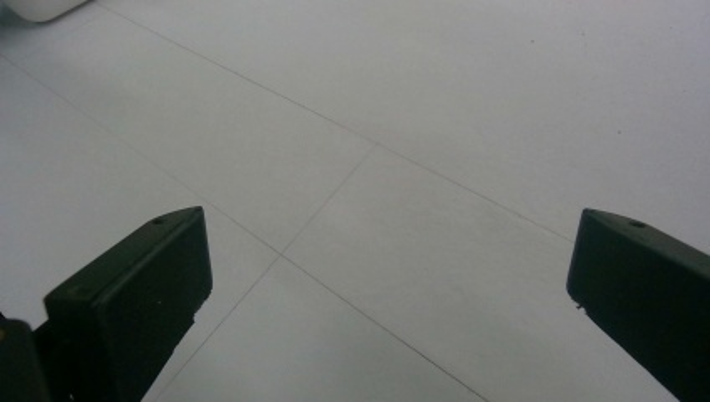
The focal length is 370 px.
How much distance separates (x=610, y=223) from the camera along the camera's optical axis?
3.11 inches

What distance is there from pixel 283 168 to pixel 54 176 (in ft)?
0.504

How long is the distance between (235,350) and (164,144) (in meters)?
0.150

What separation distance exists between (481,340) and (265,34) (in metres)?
0.280

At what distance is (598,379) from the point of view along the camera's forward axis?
15.7cm

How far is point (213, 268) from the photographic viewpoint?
0.646 feet

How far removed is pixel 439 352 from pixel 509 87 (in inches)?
7.25

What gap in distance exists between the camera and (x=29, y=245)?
0.212 m

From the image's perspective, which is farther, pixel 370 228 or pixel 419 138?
pixel 419 138

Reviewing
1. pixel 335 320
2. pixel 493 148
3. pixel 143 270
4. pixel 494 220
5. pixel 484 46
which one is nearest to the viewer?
pixel 143 270

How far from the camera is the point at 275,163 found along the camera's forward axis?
232mm

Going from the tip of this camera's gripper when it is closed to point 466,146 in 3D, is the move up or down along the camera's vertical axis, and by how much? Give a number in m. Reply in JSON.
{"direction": "up", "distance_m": 0.040}

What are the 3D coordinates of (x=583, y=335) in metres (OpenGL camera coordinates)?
(0.105, -0.062, -0.166)

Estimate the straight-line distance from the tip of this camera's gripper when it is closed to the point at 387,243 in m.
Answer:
0.088

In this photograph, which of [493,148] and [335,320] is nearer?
[335,320]

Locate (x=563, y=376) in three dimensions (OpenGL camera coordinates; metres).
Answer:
(0.092, -0.077, -0.159)

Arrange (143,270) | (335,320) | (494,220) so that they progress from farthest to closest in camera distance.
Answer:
(494,220), (335,320), (143,270)

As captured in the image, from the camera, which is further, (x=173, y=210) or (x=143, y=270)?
(x=173, y=210)

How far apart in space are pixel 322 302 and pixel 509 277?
9.5 cm

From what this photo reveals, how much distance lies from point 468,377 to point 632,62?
0.249m

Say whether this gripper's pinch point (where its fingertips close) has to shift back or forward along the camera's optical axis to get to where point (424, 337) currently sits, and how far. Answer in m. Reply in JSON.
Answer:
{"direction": "forward", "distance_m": 0.059}

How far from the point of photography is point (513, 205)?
0.671ft

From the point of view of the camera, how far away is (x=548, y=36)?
279 millimetres

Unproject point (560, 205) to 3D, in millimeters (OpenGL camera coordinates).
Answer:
(115, -3, -202)

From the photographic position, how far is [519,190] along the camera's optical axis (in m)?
0.209

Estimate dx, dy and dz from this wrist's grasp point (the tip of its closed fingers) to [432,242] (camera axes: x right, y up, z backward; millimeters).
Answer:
(33, -16, -84)

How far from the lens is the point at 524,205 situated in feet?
0.669
